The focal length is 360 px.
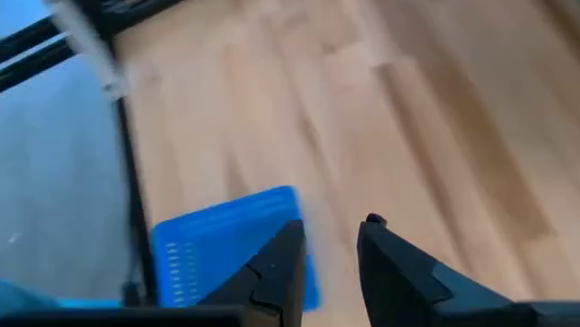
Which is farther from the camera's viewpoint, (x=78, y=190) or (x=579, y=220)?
(x=78, y=190)

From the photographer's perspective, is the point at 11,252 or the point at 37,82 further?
the point at 37,82

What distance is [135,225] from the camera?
434 mm

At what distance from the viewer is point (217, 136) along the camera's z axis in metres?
0.43

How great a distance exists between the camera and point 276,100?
42.6 cm

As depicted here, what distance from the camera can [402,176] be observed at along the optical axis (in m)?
0.36

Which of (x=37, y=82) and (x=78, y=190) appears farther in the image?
(x=37, y=82)

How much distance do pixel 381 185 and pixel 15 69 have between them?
57.1cm

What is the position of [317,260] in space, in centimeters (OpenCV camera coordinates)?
(2.9, 10.1, 36.3)

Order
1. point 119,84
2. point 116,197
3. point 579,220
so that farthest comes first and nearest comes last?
point 116,197 → point 119,84 → point 579,220

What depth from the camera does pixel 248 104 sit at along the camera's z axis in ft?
1.43

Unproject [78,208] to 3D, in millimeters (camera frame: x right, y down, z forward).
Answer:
(-727, 155, 1227)

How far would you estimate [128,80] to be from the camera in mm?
497

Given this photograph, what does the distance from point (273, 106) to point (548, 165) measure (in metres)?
0.29

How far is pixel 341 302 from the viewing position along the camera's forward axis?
13.67 inches

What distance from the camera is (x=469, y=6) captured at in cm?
39.1

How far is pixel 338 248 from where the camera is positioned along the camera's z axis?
36.2 centimetres

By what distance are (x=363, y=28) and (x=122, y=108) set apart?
332mm

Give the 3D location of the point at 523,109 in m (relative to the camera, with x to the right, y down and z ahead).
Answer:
(0.235, -0.054, 0.347)

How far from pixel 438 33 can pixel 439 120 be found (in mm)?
104

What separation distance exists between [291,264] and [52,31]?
2.059ft

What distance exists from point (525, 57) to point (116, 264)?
1186mm

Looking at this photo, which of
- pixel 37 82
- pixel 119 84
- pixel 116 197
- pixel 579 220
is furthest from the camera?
pixel 37 82
